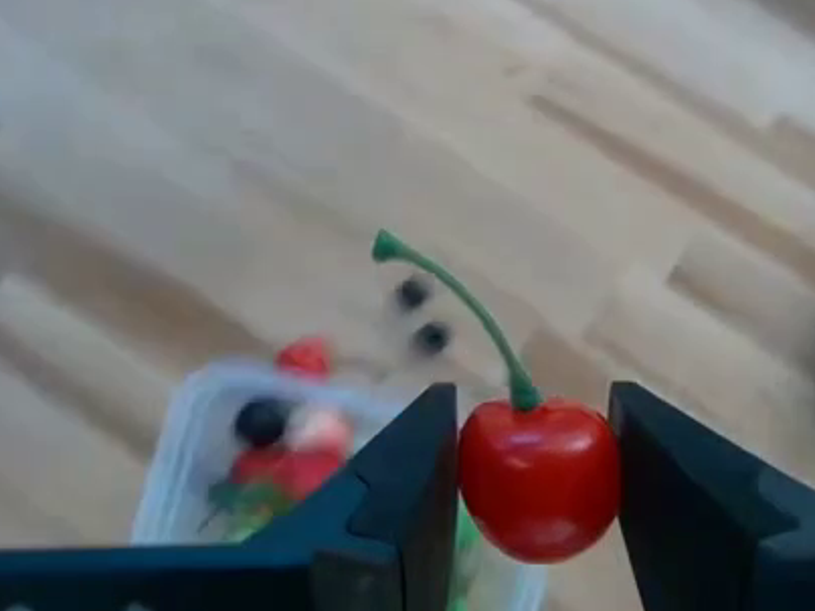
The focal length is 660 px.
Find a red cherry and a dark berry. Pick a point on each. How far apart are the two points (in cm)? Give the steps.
Red cherry: pixel (536, 456), depth ≈ 9.2 cm
Dark berry: pixel (261, 417), depth ≈ 30.6 cm
Difference across the image ≈ 11.3 cm
Depth difference = 30.6 - 9.2 = 21.4 cm
Straight-line distance = √(difference across the image² + depth difference²) = √(11.3² + 21.4²) = 24.2 cm
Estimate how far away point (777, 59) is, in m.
0.355
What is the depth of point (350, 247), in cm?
34.1
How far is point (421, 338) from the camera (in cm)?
33.9
